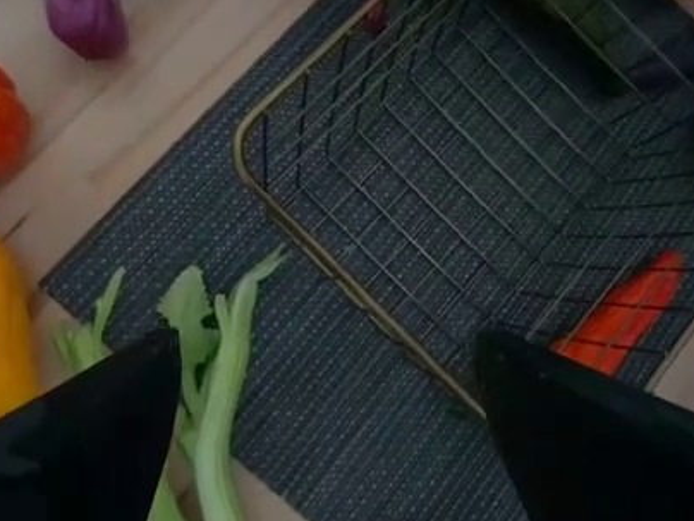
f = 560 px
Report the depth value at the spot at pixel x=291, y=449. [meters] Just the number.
0.346
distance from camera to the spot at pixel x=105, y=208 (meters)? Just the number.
0.335
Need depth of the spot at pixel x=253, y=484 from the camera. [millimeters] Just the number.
338
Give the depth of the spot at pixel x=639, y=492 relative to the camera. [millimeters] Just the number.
70
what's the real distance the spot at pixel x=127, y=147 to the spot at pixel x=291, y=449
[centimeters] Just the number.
21.9
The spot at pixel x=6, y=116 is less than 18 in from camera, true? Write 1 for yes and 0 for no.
1
